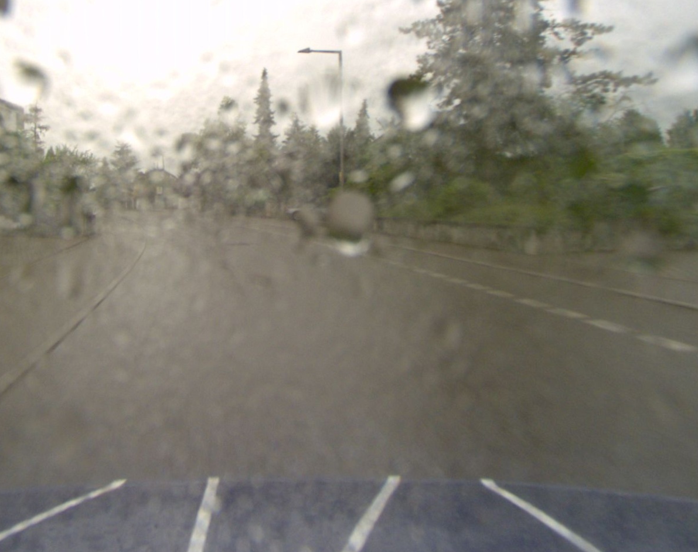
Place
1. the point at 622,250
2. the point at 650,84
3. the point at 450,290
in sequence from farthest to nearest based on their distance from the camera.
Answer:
1. the point at 650,84
2. the point at 622,250
3. the point at 450,290

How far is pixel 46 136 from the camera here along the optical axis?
21.4 m

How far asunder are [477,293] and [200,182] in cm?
6554

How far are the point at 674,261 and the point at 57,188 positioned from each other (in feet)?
79.8

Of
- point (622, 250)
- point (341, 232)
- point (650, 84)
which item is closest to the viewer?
point (622, 250)

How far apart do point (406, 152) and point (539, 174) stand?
22.5 ft

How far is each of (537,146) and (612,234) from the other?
35.0ft

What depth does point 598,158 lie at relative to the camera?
22169 mm

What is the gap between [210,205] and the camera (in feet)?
183

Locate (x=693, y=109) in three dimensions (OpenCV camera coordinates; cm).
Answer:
(2722, -1408, 5107)

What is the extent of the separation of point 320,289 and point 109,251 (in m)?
10.1

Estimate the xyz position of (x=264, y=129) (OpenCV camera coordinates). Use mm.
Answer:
(-9268, -15786, 56250)

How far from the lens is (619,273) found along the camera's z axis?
11.1m

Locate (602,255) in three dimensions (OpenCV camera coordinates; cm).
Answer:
(527, -54, 1344)

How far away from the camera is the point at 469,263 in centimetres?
1296

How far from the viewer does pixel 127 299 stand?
9.00 metres

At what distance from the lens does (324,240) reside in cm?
2076

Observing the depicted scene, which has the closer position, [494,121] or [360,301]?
[360,301]

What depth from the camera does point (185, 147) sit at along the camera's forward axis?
48218 mm

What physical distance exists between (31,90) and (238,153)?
29506 millimetres

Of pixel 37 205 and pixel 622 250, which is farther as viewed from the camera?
pixel 37 205

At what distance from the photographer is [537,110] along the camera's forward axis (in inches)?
810

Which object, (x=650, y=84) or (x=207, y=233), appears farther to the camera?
(x=207, y=233)
